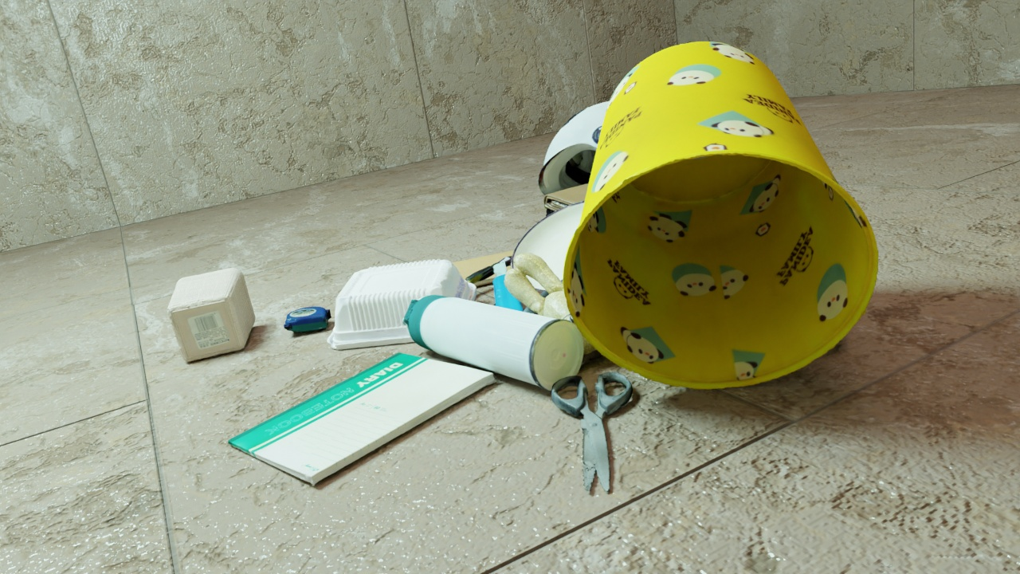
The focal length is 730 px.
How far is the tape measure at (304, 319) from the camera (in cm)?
97.9
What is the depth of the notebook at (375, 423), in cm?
69.2
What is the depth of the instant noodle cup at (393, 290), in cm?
91.6
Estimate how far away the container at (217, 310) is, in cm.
96.7
